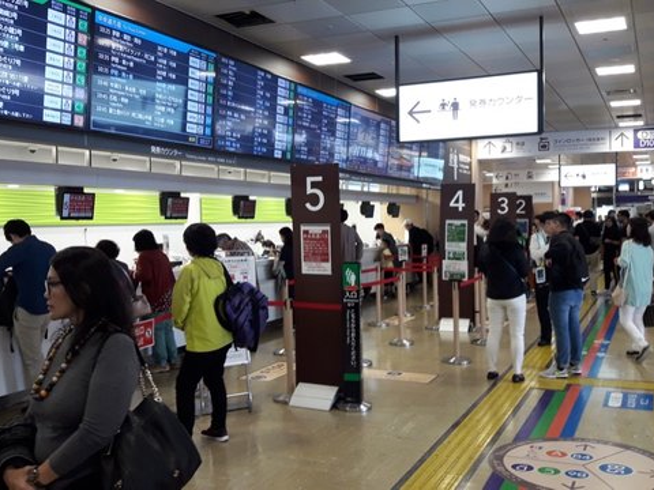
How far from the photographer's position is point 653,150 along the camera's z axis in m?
14.2

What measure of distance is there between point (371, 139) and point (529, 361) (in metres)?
5.08

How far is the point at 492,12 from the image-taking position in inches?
288

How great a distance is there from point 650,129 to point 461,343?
319 inches

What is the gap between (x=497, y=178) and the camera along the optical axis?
79.0ft

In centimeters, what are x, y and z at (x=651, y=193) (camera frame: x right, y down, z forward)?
(1256, -197, 2710)

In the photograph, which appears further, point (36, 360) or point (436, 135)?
point (436, 135)

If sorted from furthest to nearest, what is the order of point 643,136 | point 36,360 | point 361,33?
point 643,136 > point 361,33 > point 36,360

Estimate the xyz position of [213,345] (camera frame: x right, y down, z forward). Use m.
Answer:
(-0.75, 0.66, 4.58)

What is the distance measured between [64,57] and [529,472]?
15.2 ft

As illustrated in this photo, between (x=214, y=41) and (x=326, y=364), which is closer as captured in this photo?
(x=326, y=364)

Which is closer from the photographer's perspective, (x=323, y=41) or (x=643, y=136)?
(x=323, y=41)

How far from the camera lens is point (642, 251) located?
711 cm

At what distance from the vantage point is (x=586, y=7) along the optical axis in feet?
23.5

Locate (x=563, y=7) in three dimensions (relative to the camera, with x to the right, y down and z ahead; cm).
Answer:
(242, -244, 718)

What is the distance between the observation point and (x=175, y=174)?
26.0 ft

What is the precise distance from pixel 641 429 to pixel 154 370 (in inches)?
181

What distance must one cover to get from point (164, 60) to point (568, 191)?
25.2m

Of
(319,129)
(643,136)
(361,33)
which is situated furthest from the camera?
(643,136)

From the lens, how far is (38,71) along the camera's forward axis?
541cm

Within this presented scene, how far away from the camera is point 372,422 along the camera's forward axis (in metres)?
5.26

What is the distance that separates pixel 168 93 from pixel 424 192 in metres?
10.1

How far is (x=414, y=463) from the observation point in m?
4.39
